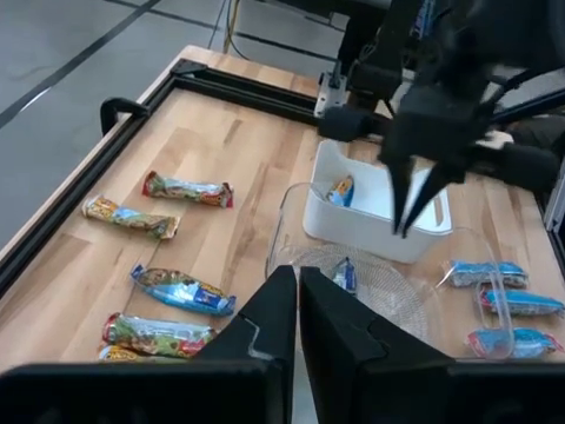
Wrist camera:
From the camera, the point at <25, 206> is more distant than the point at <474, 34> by 123.1 centimetres.
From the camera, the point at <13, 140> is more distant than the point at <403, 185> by 137.9 centimetres.
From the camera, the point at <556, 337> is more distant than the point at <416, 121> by 23.7 centimetres.
